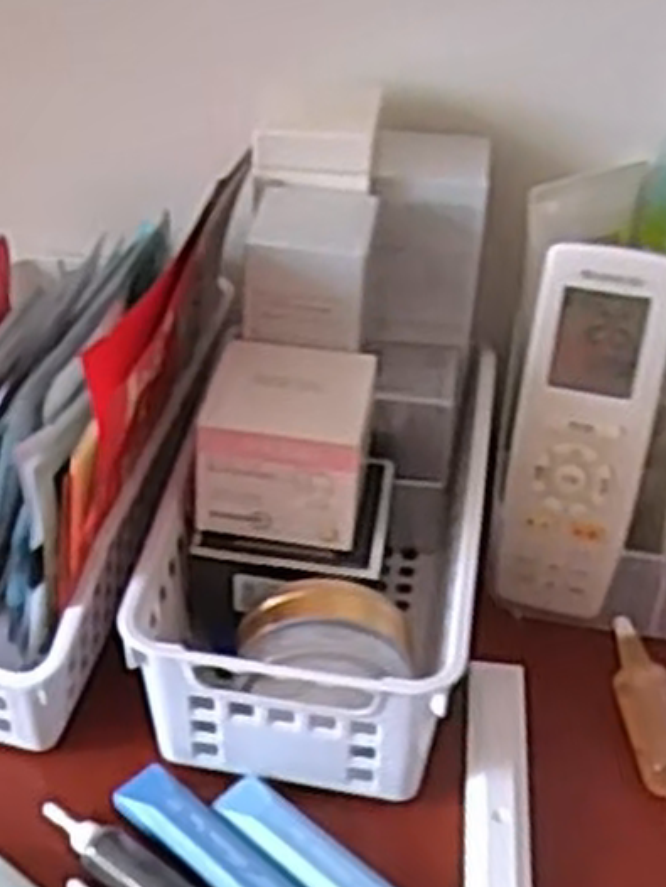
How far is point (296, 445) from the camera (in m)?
0.509
